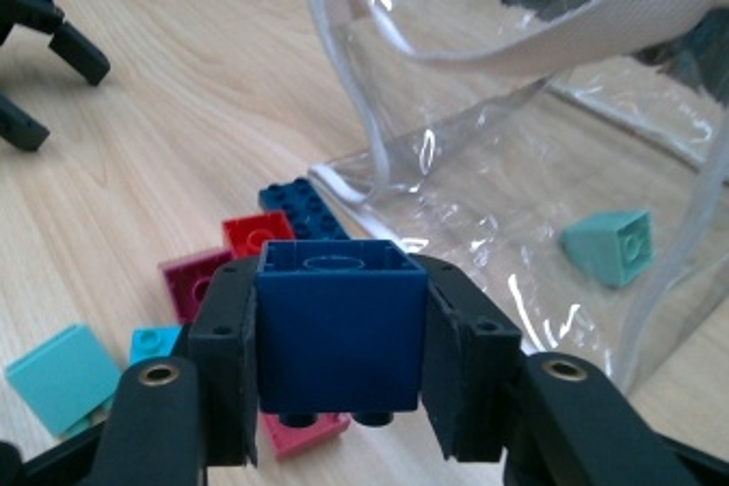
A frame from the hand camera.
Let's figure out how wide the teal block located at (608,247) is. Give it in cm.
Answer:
4.7 centimeters
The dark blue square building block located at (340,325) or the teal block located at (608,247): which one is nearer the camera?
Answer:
the dark blue square building block
